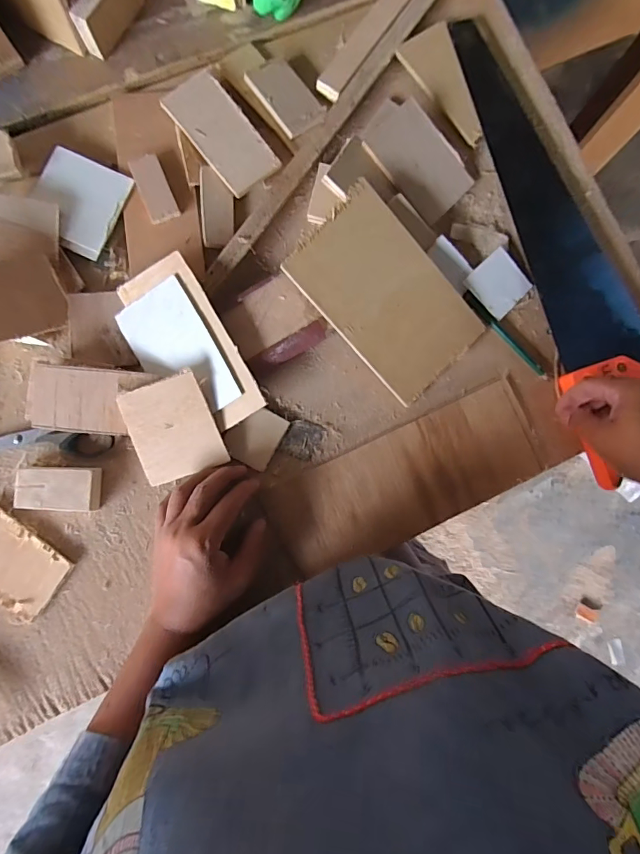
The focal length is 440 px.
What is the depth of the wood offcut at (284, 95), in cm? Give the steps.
Endpoints: (260, 65), (310, 129)
True span: about 8.2 cm
Span in the image = sqrt((310 - 260)^2 + (129 - 65)^2) = 81 px
Depth = focal length * true span / span in the image = 440 * 8.2 / 81 = 44.5 cm
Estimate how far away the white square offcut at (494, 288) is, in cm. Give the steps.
Endpoints: (480, 263), (518, 304)
True span: about 5.8 cm
Span in the image = sqrt((518 - 480)^2 + (304 - 263)^2) = 56 px
Depth = focal length * true span / span in the image = 440 * 5.8 / 56 = 45.6 cm
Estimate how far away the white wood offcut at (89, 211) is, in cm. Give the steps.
Endpoints: (102, 165), (64, 247)
True span: about 8.7 cm
Span in the image = sqrt((102 - 64)^2 + (247 - 165)^2) = 90 px
Depth = focal length * true span / span in the image = 440 * 8.7 / 90 = 42.5 cm
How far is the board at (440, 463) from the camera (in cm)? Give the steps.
Endpoints: (280, 538), (554, 412)
True span: about 29.9 cm
Span in the image = sqrt((554 - 280)^2 + (538 - 412)^2) = 302 px
Depth = focal length * true span / span in the image = 440 * 29.9 / 302 = 43.6 cm
